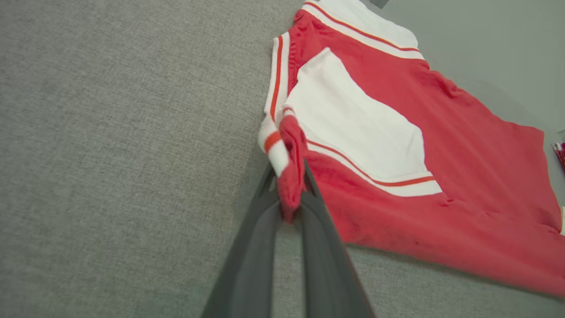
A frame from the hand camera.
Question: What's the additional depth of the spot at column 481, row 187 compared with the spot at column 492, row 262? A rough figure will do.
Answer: by 4 cm

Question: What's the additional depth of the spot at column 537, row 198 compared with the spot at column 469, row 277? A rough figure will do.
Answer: by 8 cm

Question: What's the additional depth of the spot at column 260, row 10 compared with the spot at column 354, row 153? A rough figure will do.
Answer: by 3 cm

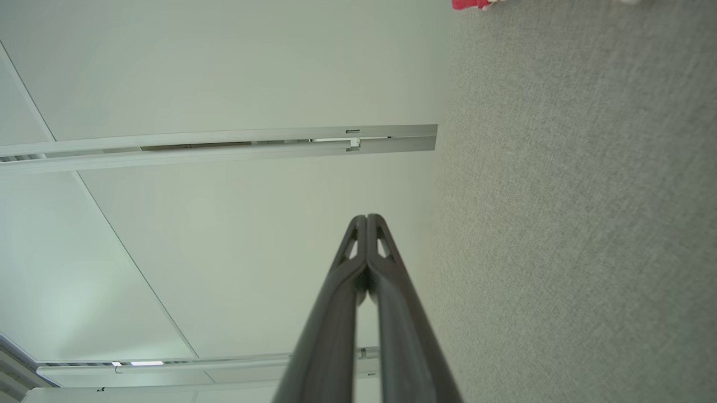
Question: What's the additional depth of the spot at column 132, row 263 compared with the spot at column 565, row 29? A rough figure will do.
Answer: by 76 cm

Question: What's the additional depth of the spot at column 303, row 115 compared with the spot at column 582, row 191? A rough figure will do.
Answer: by 54 cm

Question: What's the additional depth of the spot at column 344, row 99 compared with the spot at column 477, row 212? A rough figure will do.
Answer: by 40 cm

